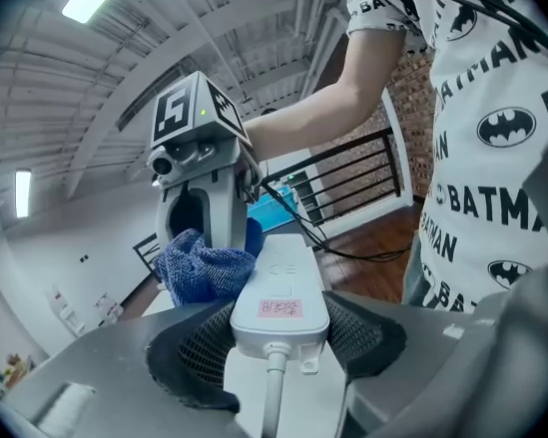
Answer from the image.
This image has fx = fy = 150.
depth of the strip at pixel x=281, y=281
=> about 102 mm
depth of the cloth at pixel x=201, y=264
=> about 88 mm
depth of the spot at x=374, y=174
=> about 1744 mm
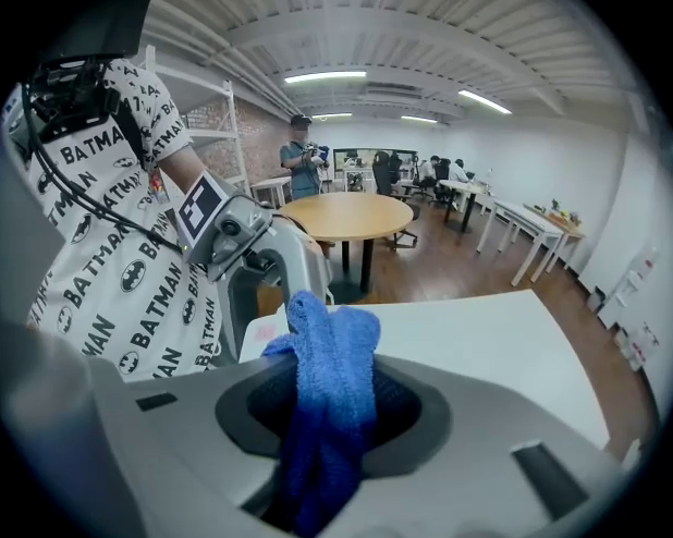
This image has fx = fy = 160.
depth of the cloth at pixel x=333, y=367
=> about 79 mm
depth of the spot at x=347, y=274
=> about 1755 mm
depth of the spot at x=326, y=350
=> about 83 mm
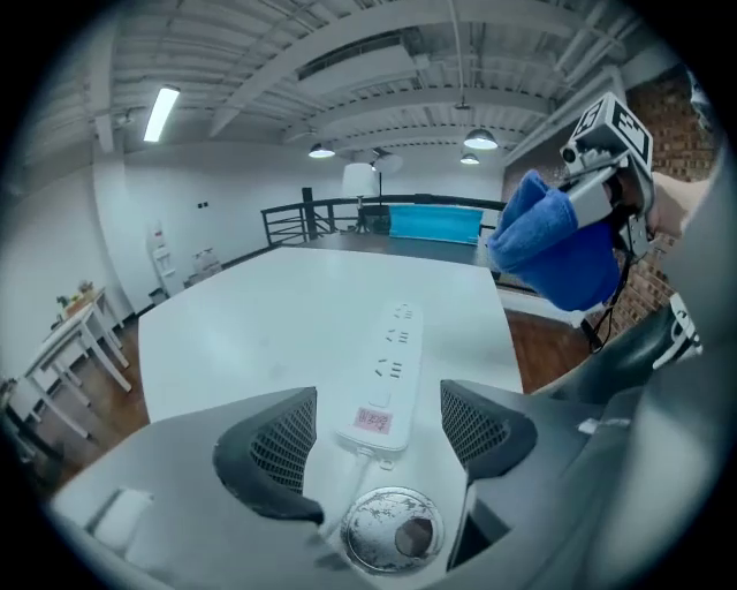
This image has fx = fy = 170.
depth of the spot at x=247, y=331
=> about 240 mm
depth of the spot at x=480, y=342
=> about 190 mm
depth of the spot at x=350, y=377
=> about 173 mm
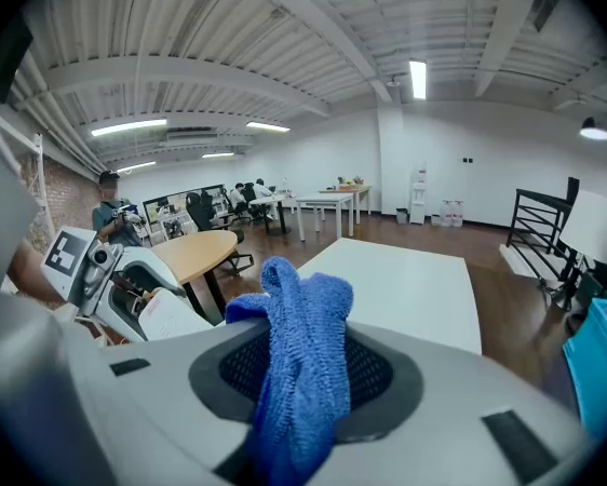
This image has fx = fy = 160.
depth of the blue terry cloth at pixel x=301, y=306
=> about 77 mm
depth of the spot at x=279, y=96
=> about 2359 mm
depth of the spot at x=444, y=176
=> about 2565 mm
